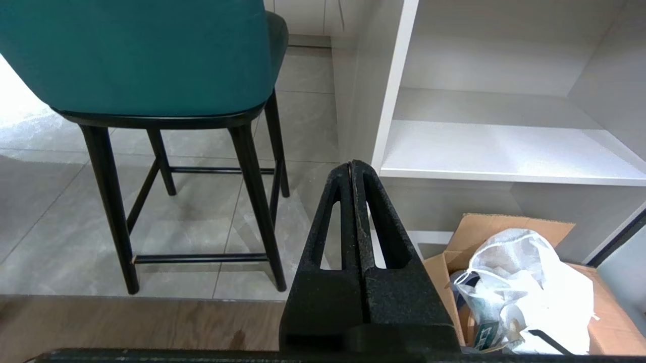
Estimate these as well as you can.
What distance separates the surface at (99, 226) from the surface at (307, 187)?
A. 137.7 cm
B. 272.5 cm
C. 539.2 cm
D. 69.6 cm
D
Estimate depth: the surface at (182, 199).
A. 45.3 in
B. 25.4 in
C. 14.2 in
A
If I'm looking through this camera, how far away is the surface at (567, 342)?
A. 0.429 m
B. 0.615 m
B
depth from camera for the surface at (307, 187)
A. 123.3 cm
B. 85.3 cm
A
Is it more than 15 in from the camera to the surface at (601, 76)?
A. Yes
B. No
A
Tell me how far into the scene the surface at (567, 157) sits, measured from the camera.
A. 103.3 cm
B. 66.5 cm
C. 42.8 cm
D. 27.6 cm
B
